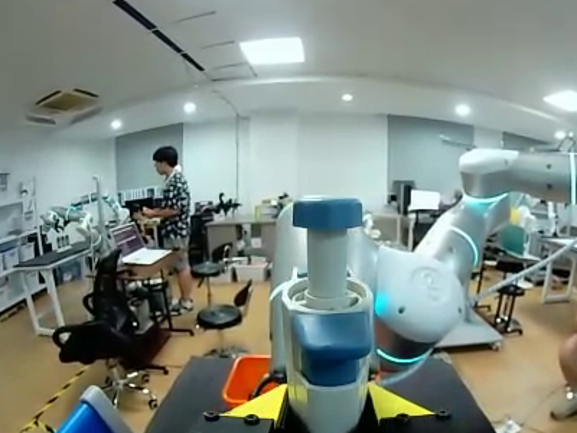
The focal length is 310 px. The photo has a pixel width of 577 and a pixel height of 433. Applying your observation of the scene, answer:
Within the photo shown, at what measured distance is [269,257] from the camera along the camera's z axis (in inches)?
157.33

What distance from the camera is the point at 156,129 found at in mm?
5556

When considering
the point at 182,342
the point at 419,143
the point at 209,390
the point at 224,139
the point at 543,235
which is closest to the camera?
the point at 209,390

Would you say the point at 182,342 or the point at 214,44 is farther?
the point at 214,44

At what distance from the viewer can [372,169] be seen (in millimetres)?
5159

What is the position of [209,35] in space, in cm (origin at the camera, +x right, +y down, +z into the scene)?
(-75.3, -169.4, 240.9)

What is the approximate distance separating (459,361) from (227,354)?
1.729 m

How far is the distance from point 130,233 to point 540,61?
406.3 centimetres

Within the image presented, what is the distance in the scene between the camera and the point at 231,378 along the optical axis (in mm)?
514

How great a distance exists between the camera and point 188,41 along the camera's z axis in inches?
96.35

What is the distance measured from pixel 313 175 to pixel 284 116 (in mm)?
1142

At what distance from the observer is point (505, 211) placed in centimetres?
50.1

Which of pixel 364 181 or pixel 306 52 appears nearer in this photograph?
pixel 306 52

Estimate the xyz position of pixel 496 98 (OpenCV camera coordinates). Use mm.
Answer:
(2784, -1809, 3343)

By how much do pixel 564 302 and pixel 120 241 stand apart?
4.726 m

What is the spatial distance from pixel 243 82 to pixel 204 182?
240.8cm

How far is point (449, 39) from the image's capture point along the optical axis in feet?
7.398

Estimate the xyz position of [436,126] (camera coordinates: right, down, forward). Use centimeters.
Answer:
(262.4, -176.5, 501.2)

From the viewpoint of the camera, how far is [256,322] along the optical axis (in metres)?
2.646

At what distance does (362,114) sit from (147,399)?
16.681ft

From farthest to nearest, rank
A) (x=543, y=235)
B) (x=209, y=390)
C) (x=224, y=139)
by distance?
(x=224, y=139) → (x=543, y=235) → (x=209, y=390)

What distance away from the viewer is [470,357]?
1.788m

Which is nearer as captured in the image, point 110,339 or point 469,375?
point 110,339
